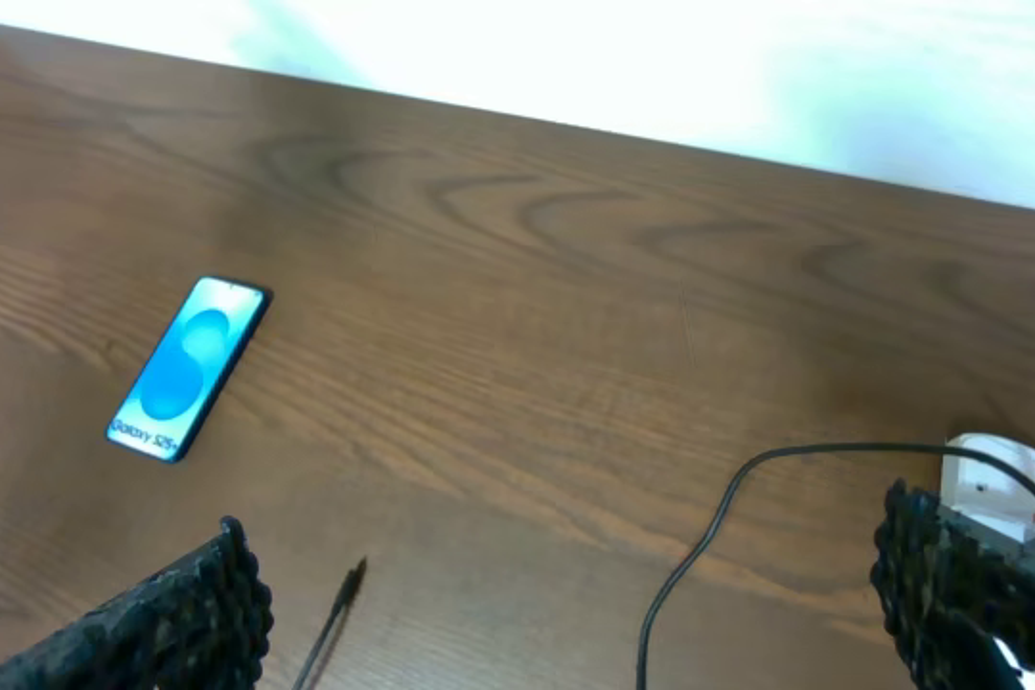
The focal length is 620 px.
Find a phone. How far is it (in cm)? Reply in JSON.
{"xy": [158, 420], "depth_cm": 49.6}
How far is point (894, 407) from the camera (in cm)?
43.5
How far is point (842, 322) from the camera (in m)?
0.466
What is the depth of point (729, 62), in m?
0.466
